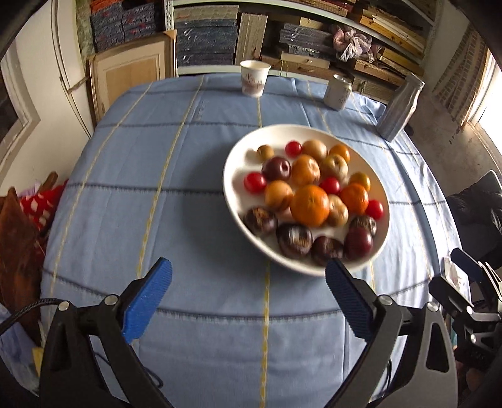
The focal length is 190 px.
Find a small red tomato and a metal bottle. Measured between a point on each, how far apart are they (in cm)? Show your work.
Small red tomato: at (255, 183), depth ≈ 24.2 cm
Metal bottle: at (392, 128), depth ≈ 37.6 cm
Difference in the image plane ≈ 41.8 cm
Depth difference = 37.6 − 24.2 = 13.4 cm
Distance = √(difference in the image plane² + depth difference²) = √(41.8² + 13.4²) = 43.9 cm
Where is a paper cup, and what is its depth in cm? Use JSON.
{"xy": [253, 72], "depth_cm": 36.2}
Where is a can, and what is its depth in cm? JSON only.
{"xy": [339, 89], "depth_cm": 38.6}
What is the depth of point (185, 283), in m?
0.20
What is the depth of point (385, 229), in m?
0.22
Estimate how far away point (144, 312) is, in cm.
7.1
